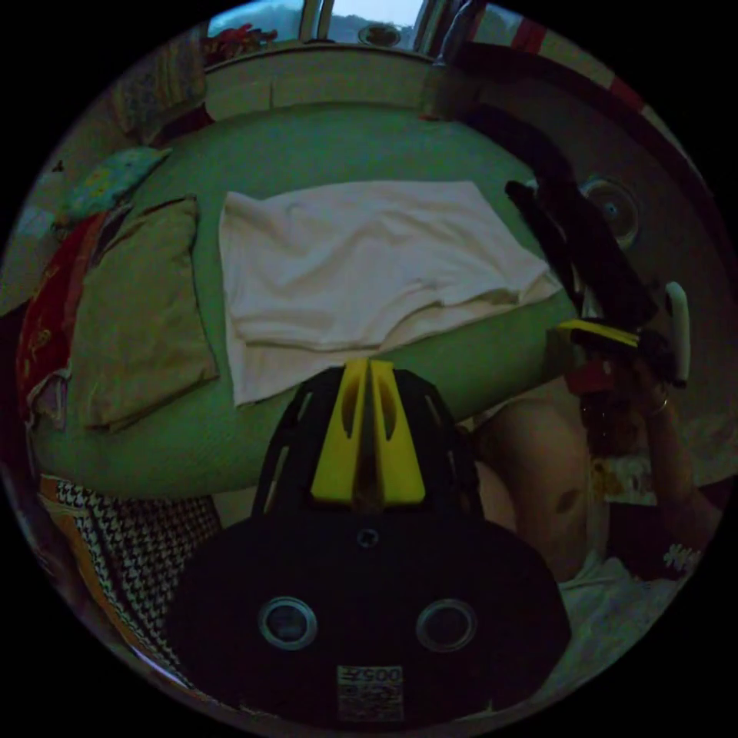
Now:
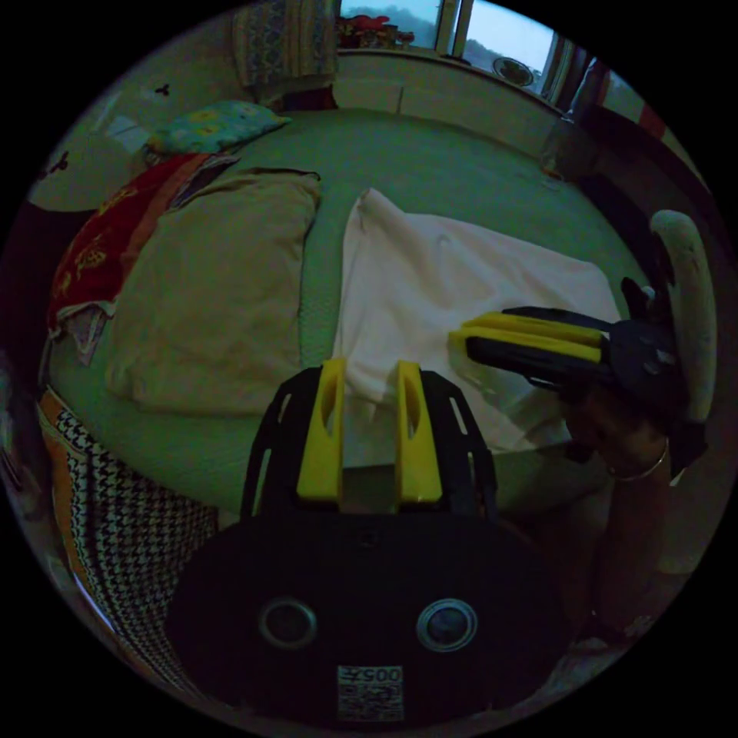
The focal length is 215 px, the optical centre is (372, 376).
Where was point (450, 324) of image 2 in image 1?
[308, 265]
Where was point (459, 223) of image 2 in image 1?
[312, 189]
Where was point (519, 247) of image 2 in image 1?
[373, 187]
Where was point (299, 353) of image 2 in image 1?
[203, 332]
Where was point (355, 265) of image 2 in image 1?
[228, 254]
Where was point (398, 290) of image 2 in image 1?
[262, 259]
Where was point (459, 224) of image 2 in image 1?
[312, 190]
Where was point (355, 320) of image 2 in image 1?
[233, 291]
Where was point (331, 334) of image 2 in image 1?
[223, 310]
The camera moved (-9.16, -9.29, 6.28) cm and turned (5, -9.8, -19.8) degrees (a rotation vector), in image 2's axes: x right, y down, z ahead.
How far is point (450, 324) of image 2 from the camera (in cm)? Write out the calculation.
Same point in image 1: (308, 265)
Lens distortion: too large to triangulate
Estimated depth ≈ 26.8 cm
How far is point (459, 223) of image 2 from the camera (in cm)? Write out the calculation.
Same point in image 1: (312, 189)
Lens distortion: too large to triangulate
Estimated depth ≈ 32.8 cm
